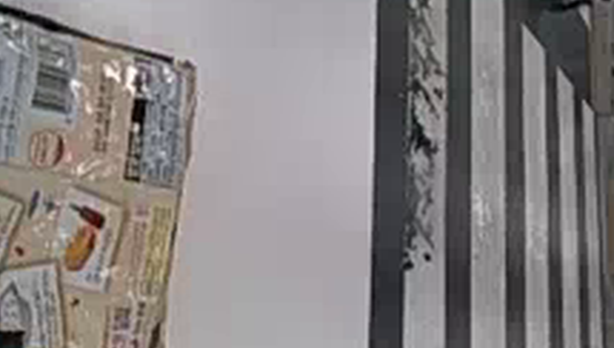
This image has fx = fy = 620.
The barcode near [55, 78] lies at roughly 10 in from the camera.
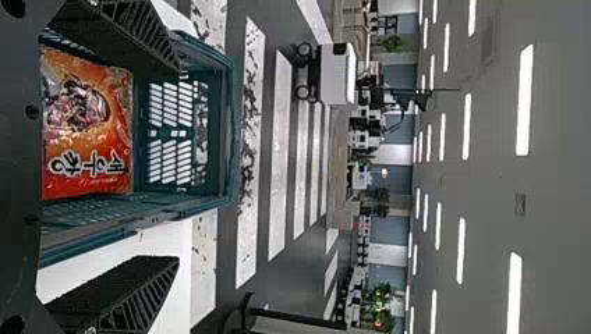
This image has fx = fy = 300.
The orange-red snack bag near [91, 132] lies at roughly 13 in from the camera.
